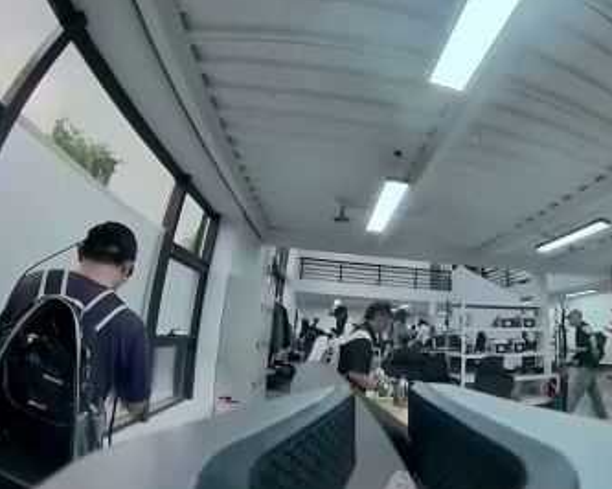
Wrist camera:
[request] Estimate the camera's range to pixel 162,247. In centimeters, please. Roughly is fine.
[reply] Somewhere near 237 cm.
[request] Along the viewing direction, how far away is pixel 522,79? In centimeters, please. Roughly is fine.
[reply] Its depth is about 124 cm.
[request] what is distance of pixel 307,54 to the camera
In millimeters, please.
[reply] About 1533 mm from the camera.
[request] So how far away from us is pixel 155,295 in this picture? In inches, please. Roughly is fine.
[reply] The depth is 90 in.
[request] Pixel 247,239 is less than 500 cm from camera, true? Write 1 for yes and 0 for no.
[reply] 1
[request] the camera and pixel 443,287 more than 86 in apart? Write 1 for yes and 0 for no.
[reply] 1
